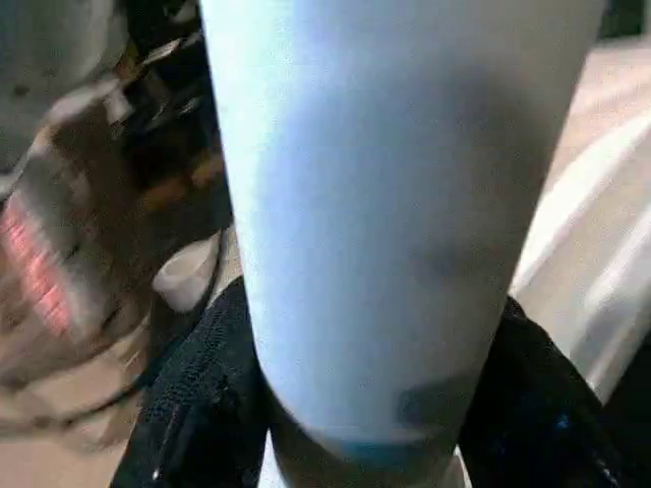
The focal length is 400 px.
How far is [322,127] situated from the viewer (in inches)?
1.74

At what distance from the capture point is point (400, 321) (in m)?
0.057

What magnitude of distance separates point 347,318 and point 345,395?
16 millimetres

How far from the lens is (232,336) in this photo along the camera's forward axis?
0.238ft

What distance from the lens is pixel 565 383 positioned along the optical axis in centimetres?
6.5

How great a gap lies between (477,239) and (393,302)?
14 millimetres

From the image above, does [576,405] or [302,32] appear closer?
[302,32]

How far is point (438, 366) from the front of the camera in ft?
0.208

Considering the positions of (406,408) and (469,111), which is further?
(406,408)

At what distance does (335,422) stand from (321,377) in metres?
0.011

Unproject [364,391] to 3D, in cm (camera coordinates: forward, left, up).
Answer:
(6.4, -0.6, -2.3)

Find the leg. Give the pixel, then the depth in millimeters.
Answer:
(407, 203), 48 millimeters

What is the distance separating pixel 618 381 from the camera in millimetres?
216

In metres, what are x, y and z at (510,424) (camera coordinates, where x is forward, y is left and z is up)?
(0.069, -0.032, -0.031)

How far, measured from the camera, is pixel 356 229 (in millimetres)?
50

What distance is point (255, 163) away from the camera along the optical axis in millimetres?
49

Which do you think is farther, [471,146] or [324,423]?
[324,423]
